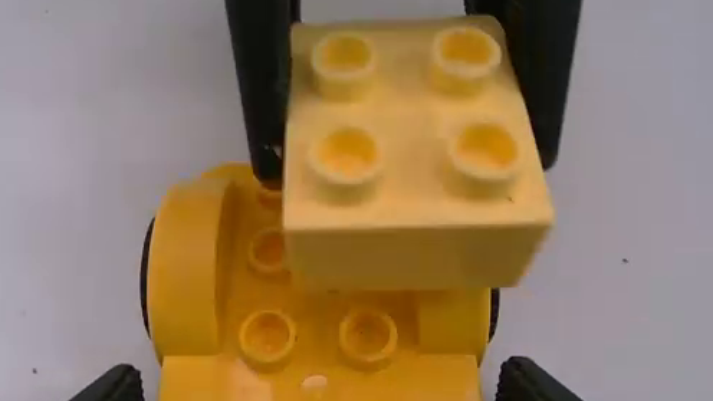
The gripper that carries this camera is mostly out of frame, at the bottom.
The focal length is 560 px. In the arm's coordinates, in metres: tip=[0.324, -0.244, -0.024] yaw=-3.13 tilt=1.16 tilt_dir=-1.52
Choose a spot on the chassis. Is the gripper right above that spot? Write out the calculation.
Chassis: pixel (315, 385)
Going straight down, the gripper lands at: (319, 393)
Error right in the image: about -0.001 m
Error up in the image: about -0.001 m
Image right, in the arm's axes = (cos(yaw), sin(yaw)) = (cos(-3.13), sin(-3.13)) = (-1.000, -0.012)
Image up, in the arm's axes = (-sin(yaw), cos(yaw)) = (0.012, -1.000)
Move = error right * image right + error up * image up = -0.001 * (-1.000, -0.012) + (-0.001) * (0.012, -1.000) = (0.001, 0.001) m
New position = tip + move = (0.324, -0.244) + (0.001, 0.001) = (0.325, -0.243) m
Distance to move = sqrt(0.001^2 + 0.001^2) = 0.001 m
Lined up (within 0.02 m)? 0.001 < 0.02, so yes
